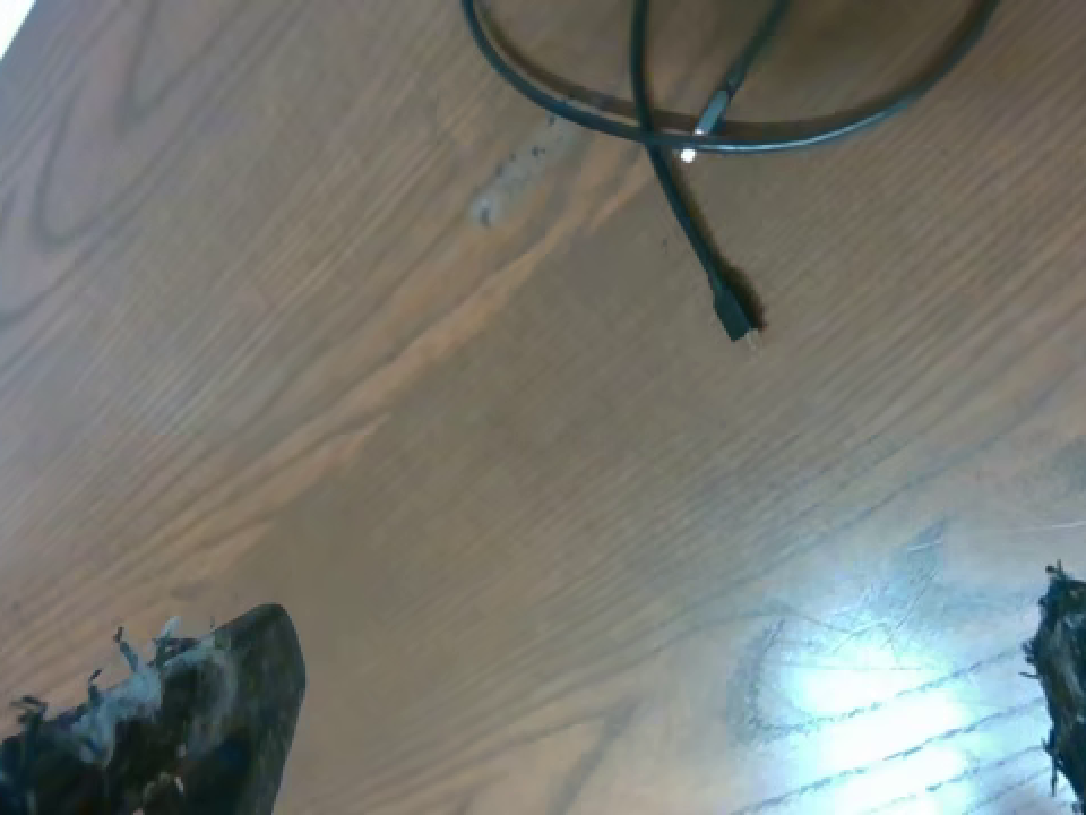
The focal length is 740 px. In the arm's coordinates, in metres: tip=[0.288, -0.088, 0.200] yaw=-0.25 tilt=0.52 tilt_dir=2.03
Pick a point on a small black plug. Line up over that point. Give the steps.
Small black plug: at (731, 311)
Going straight down, the gripper lands at: (837, 471)
Gap right in the picture ≈ -0.043 m
Gap up in the picture ≈ 0.065 m
Picture right, in the arm's axes = (cos(yaw), sin(yaw)) = (cos(-0.25), sin(-0.25)) = (0.969, -0.247)
Picture up, in the arm's axes = (-sin(yaw), cos(yaw)) = (0.247, 0.969)
Move = gap right × picture right + gap up × picture up = -0.043 × (0.969, -0.247) + 0.065 × (0.247, 0.969) = (-0.026, 0.074) m
Target = tip + move = (0.288, -0.088) + (-0.026, 0.074) = (0.262, -0.014) m
Length of the move = √((-0.026)² + 0.074²) = 0.078 m
Already lined up (within 0.02 m)? 0.078 ≥ 0.02, so no
